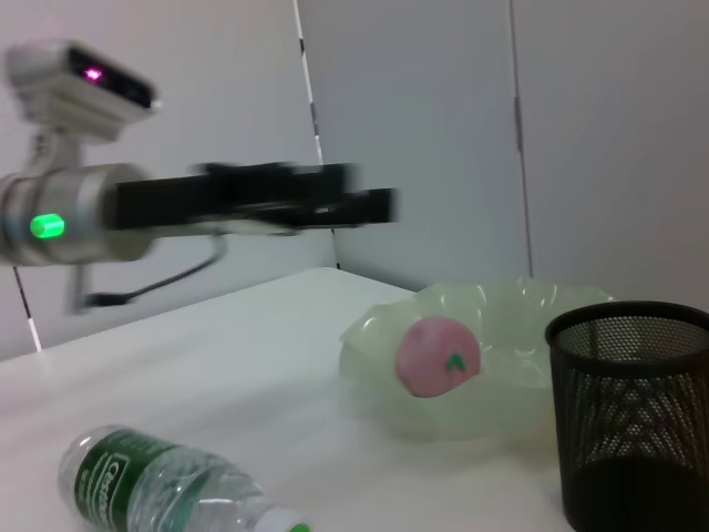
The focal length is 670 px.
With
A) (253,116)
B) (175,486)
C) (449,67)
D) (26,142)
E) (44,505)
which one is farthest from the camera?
(253,116)

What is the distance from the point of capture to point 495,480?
1.348ft

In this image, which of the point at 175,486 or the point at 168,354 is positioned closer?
the point at 175,486

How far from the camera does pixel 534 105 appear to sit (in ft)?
1.843

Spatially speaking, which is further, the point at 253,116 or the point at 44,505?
the point at 253,116

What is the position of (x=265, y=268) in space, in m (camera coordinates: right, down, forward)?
(-0.135, 0.001, 0.935)

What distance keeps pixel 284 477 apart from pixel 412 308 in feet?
0.638

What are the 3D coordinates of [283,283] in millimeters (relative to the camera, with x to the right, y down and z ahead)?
(-108, 21, 919)

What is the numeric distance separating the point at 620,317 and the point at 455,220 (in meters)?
0.346

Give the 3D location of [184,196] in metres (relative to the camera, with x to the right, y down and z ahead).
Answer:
(-0.098, -0.039, 0.370)

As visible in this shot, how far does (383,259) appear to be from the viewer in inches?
34.02

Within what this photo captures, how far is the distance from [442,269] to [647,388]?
453mm

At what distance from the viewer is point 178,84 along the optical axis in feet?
2.706

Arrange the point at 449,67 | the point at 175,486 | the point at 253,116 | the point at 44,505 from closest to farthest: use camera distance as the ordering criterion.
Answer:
1. the point at 175,486
2. the point at 44,505
3. the point at 449,67
4. the point at 253,116

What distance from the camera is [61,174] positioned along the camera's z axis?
0.403 m

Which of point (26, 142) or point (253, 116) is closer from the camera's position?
point (26, 142)

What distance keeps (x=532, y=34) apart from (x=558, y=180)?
0.389ft

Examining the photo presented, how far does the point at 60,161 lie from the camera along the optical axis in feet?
1.371

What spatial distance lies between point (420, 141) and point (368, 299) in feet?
0.640

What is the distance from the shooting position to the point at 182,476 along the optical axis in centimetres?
36.2

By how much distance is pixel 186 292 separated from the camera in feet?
2.912

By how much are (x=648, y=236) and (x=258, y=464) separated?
32.6cm

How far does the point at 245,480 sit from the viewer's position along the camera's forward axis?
362 mm
